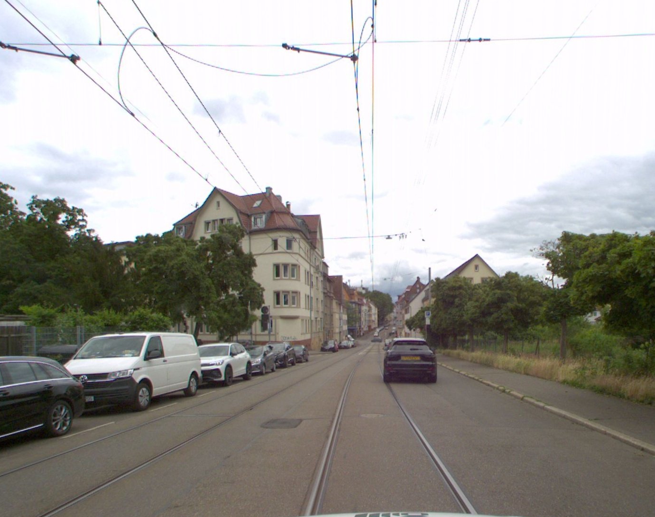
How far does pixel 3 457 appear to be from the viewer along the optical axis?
6.96 meters

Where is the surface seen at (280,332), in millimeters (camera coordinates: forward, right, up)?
(55888, -5391, -8969)

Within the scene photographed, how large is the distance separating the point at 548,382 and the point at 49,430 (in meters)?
14.0

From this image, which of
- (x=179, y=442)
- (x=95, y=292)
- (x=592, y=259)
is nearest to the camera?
(x=179, y=442)

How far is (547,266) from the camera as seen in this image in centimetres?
1826

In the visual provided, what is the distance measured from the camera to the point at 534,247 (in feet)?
59.3

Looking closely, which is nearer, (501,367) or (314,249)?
(501,367)

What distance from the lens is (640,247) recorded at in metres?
8.36

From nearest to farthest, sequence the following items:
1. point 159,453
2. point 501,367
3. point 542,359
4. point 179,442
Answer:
point 159,453 < point 179,442 < point 542,359 < point 501,367

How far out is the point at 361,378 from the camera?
18.1 m

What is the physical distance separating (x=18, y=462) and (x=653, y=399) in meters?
12.0

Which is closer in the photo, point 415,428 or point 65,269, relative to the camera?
point 415,428

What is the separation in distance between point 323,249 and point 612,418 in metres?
72.2

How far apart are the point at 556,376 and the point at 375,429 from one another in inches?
428

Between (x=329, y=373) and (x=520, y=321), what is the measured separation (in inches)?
426

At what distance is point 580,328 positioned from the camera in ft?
138

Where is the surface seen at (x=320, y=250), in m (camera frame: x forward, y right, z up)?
(78.62, -0.71, 0.93)

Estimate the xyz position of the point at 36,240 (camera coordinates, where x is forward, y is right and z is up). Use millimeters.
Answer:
(50683, -28383, 1230)

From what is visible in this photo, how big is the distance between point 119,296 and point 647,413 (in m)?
37.3

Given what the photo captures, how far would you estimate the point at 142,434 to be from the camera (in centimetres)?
772

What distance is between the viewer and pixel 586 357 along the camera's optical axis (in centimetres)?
1496

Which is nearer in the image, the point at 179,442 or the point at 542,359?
the point at 179,442

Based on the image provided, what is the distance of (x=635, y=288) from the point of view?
8.36m
